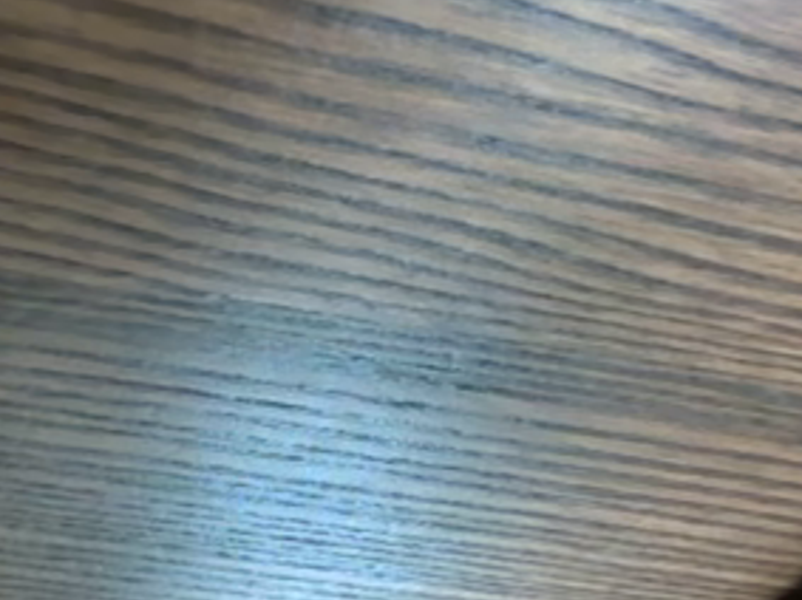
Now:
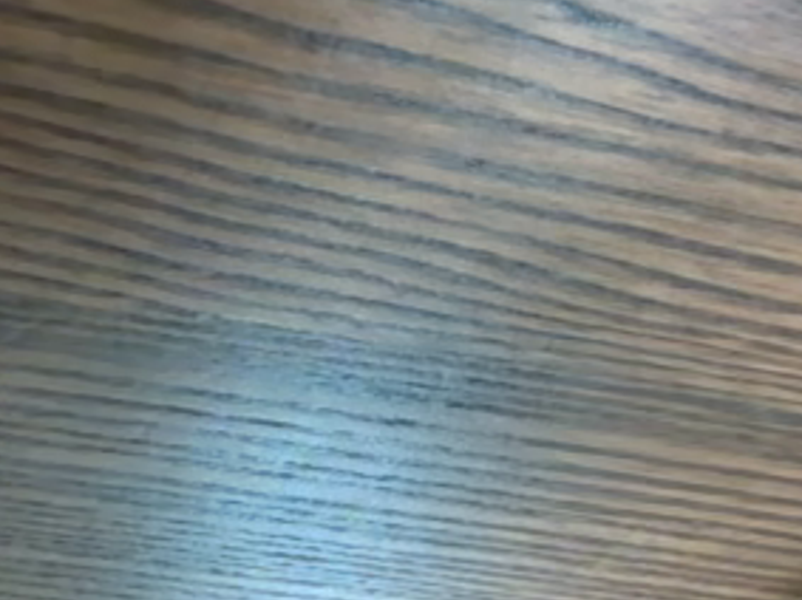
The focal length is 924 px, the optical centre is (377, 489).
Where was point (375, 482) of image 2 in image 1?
[384, 465]
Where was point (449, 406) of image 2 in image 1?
[459, 388]
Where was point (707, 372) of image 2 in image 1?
[720, 354]
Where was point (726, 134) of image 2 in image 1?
[743, 111]
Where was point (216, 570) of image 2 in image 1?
[224, 553]
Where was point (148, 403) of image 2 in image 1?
[157, 384]
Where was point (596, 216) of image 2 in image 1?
[610, 195]
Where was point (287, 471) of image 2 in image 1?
[295, 453]
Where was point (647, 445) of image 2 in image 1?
[659, 429]
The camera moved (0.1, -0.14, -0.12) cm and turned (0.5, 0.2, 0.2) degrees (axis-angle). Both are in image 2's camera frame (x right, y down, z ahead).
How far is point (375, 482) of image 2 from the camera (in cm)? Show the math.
In image 1: (384, 465)
Lens distortion: small
Corrected for the turn = (384, 465) rotated by (-0.5, -0.2, -0.2) degrees = (381, 473)
Parallax in y = 473 - 482 = -9 px, too small to triangulate
Depth ≈ 16.4 cm
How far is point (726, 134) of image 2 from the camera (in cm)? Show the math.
In image 1: (743, 111)
Lens distortion: small
Corrected for the turn = (743, 111) rotated by (-0.5, -0.2, -0.2) degrees = (737, 120)
Parallax in y = 120 - 134 = -14 px
Pixels from centre = 120 - 489 = -369 px
Depth = (focal length × move down - pixels from centre × move ahead) / parallax = (924 × (-0.14) - (-369) × (-0.12)) / (-14) = (-129.36 - 44.28) / (-14) = -173.64 / (-14) = 12.4 cm
